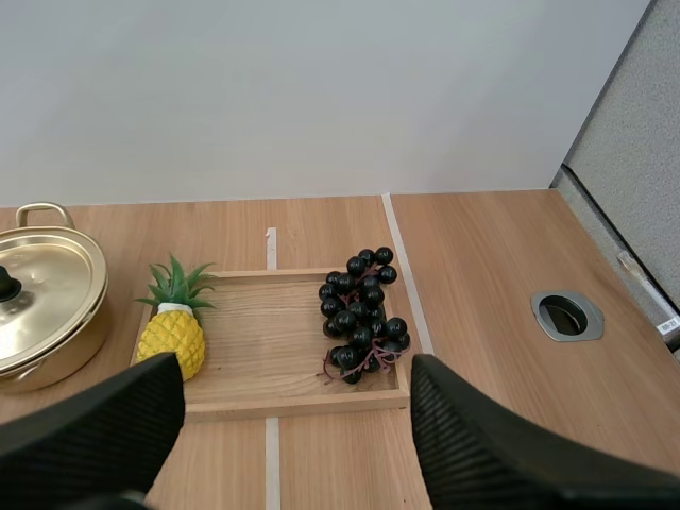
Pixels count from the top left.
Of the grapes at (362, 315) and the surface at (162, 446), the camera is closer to the surface at (162, 446).
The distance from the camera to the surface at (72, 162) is 50.6cm.
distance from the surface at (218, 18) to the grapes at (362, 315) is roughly 32.5cm
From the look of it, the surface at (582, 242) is 55.8cm from the camera.
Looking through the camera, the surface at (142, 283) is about 48.1cm away.
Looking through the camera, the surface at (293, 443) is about 37.2cm away.
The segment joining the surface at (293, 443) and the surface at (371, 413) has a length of 7.7cm.
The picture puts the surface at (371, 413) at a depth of 39.3cm.
